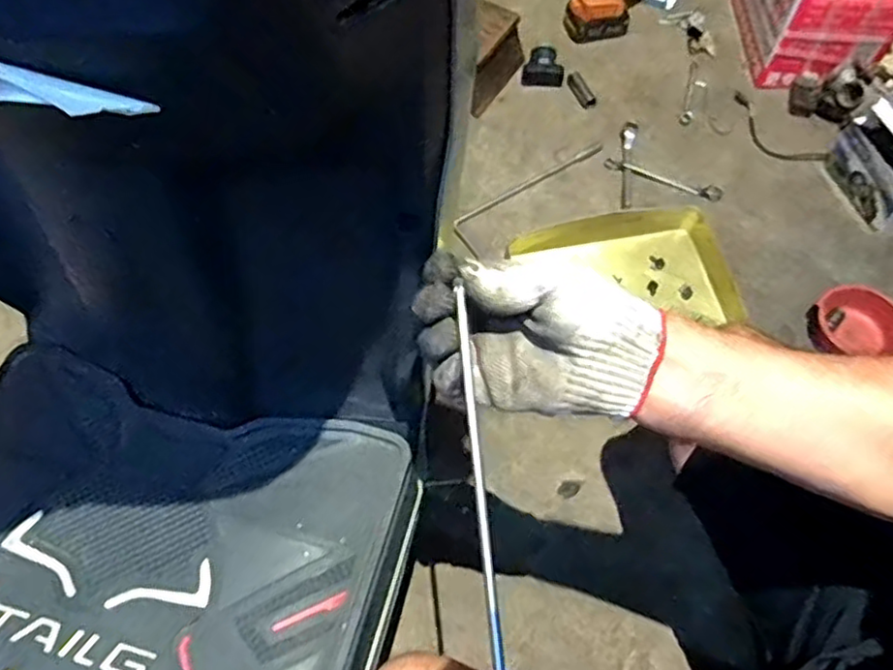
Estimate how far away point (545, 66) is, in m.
1.183
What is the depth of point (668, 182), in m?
1.083
